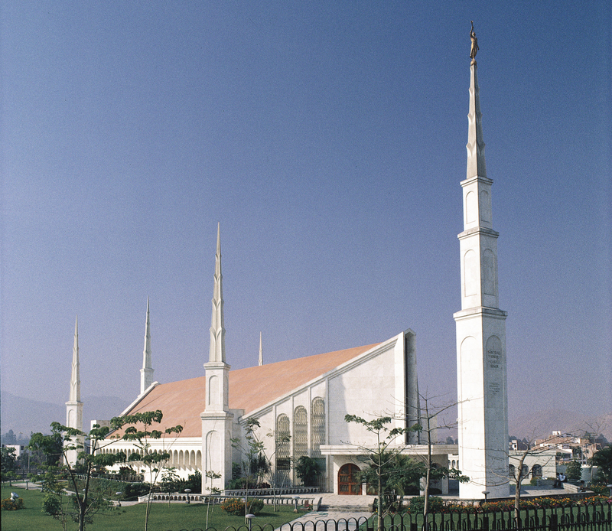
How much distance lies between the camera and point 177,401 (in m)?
61.8

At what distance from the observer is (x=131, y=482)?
4797 centimetres

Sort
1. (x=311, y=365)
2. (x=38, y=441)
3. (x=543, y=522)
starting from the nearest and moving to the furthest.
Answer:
(x=543, y=522) < (x=38, y=441) < (x=311, y=365)

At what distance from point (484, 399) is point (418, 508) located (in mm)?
6834

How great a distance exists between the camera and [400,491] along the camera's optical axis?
31984 mm

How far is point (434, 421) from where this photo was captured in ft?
138

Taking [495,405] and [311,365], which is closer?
[495,405]

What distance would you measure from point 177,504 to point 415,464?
1500 cm

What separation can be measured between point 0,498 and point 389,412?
3401 cm

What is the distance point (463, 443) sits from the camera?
33.1 m

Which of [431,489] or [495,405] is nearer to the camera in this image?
[495,405]

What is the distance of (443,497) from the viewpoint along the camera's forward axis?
34438mm

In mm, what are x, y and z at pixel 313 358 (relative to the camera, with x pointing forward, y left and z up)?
(52281, -596, -7616)

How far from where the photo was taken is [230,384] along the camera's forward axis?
193 ft

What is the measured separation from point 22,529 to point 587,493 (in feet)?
97.7

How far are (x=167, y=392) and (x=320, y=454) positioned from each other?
1273 inches

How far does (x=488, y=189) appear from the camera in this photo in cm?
3503

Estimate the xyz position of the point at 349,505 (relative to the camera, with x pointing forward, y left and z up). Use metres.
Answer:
(34.28, -2.36, -12.89)

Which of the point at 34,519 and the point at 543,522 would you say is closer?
the point at 543,522

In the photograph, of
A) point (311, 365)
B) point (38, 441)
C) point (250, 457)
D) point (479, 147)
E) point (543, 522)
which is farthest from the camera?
point (311, 365)

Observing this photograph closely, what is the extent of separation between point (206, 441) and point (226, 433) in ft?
4.75

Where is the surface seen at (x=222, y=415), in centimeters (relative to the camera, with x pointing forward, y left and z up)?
(4147, 544, -977)

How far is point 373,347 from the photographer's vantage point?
4356 centimetres
